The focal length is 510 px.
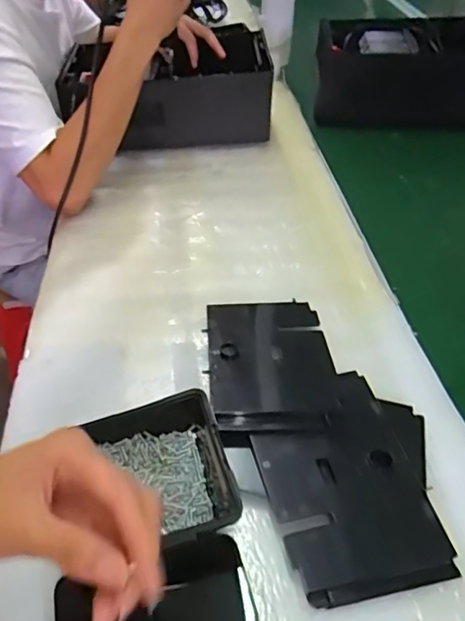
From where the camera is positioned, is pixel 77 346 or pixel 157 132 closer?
pixel 77 346

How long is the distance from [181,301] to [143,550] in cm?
41.0

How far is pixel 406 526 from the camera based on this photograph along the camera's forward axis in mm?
442

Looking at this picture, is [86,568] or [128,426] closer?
[86,568]

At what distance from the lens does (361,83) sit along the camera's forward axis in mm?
989

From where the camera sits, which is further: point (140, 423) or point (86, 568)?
point (140, 423)

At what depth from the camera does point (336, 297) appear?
64.0cm

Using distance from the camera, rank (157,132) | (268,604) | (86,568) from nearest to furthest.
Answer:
(86,568) → (268,604) → (157,132)

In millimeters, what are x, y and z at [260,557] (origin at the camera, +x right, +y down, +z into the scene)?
(19, 198, 431)

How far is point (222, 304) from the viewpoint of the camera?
629 millimetres

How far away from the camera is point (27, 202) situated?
3.190ft

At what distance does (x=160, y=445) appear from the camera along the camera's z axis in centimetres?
47.1

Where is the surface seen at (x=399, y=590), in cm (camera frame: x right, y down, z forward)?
(12.3, 21.2, 42.3)

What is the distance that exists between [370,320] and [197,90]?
19.19 inches

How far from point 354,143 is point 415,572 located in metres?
0.761

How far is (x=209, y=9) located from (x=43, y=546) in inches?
58.03

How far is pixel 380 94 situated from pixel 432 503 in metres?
0.785

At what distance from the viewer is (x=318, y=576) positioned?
417 mm

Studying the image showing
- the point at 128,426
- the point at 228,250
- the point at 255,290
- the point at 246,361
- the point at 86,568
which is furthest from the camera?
the point at 228,250

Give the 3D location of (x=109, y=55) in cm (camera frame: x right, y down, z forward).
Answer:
(-17.5, -36.0, 68.3)

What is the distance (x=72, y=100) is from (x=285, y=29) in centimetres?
52.4

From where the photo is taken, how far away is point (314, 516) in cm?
44.3

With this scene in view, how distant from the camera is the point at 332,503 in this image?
0.450 m
